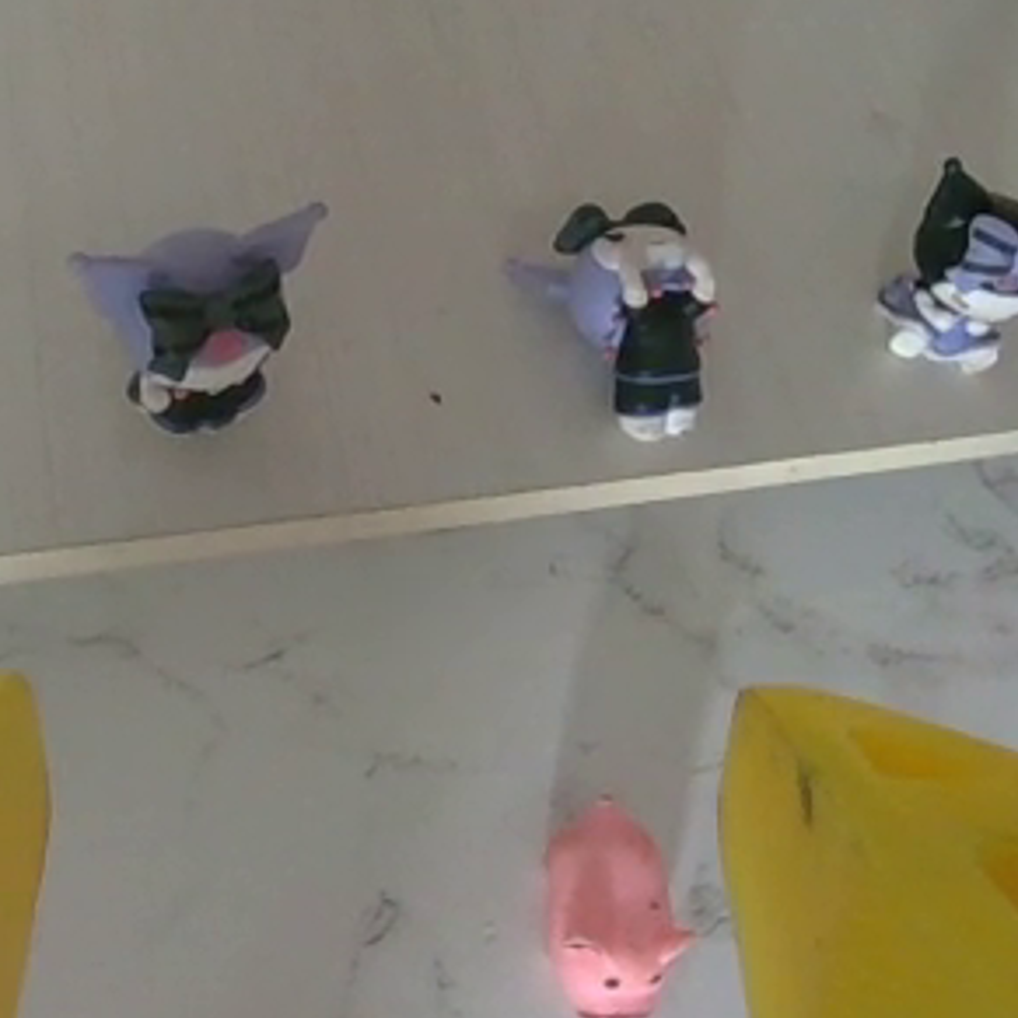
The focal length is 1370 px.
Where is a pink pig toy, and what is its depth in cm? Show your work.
Location: (610, 928)
Edge pixels: (546, 936), (668, 891)
Size in the image = √((668 − 546)² + (936 − 891)²) = 130 px
Actual size ≈ 3.1 cm
Distance = focal length × actual size ÷ size in the image = 1370 × 3.1 ÷ 130 = 32.7 cm
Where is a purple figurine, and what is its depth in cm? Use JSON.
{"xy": [197, 313], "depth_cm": 27.9}
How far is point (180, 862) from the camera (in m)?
0.332
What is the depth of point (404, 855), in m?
0.343
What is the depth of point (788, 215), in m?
0.401
